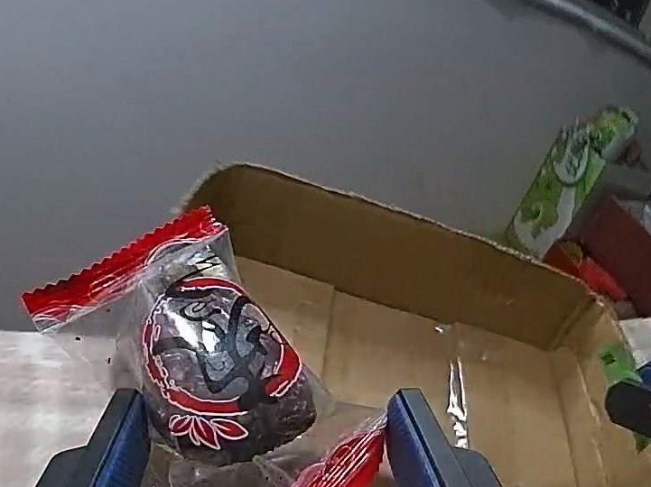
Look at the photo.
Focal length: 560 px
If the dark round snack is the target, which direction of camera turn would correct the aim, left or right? left
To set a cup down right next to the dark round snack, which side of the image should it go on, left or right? left
